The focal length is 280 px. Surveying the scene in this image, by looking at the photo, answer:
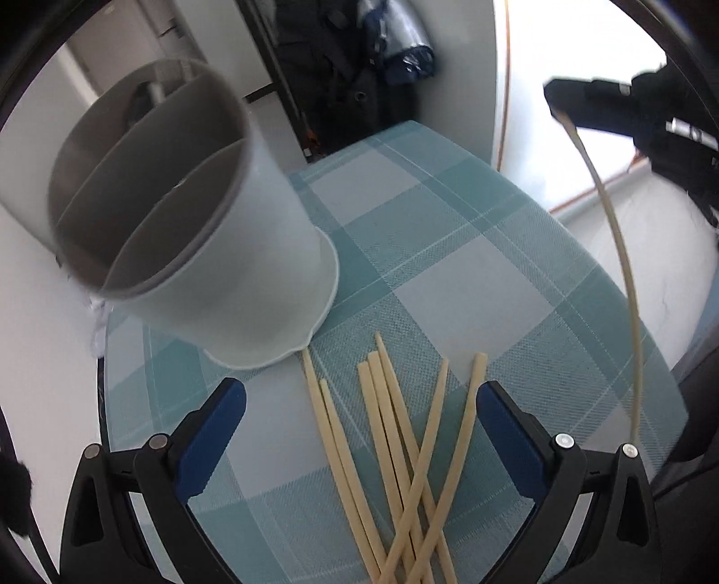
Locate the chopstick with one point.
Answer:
[616, 232]

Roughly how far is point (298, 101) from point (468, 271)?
0.379m

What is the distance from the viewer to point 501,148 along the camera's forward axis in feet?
0.981

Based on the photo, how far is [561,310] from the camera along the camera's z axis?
0.145 m

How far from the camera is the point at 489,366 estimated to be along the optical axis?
144 mm

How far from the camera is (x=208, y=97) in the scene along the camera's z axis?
3.75 inches

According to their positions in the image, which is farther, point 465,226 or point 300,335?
point 465,226

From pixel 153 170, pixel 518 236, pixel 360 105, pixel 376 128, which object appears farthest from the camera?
pixel 376 128

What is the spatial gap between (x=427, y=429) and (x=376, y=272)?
0.351ft

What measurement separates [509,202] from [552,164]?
34.2 centimetres

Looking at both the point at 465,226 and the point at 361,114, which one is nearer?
the point at 465,226

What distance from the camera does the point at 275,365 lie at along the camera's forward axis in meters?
0.176

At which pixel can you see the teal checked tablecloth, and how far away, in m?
(450, 251), 0.183 m

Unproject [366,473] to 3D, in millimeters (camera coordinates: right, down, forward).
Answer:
(4, 92, 132)

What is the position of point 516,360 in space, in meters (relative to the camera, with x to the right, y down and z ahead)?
(0.092, 0.032, 0.141)

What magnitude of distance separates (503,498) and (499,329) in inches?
3.97

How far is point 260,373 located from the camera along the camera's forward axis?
17.5cm

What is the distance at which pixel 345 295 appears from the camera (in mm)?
187

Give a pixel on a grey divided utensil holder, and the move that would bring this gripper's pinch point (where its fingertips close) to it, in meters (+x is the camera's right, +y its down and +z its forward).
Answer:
(188, 224), offset (-0.077, -0.071, -0.026)

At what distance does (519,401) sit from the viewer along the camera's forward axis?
5.11 inches
